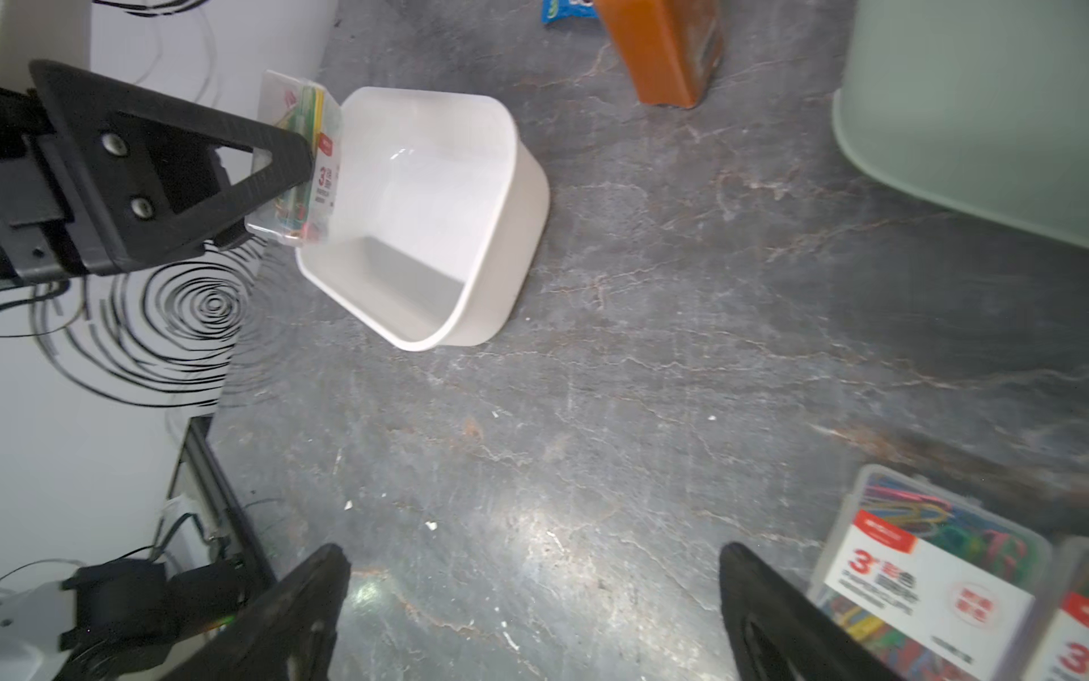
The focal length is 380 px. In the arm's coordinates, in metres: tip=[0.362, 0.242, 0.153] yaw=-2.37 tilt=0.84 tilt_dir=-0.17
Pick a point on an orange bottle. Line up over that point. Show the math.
Orange bottle: at (667, 34)
Going straight down, the gripper lands at: (677, 478)
Offset right in the image: about 0.022 m, ignoring height (the point only appears left of the landing spot because of the viewpoint)
Offset up in the image: about 0.203 m
Image right, in the arm's axes = (cos(yaw), sin(yaw)) = (cos(-2.37), sin(-2.37)) = (-0.717, -0.697)
Image up, in the arm's axes = (-sin(yaw), cos(yaw)) = (0.697, -0.717)
Move = offset right * image right + offset up * image up = 0.022 * (-0.717, -0.697) + 0.203 * (0.697, -0.717) = (0.126, -0.161) m
Target = tip + move = (0.362, 0.242) + (0.126, -0.161) = (0.488, 0.081) m
Length of the move = sqrt(0.126^2 + (-0.161)^2) = 0.204 m
Already lined up (within 0.02 m)? 0.204 >= 0.02, so no
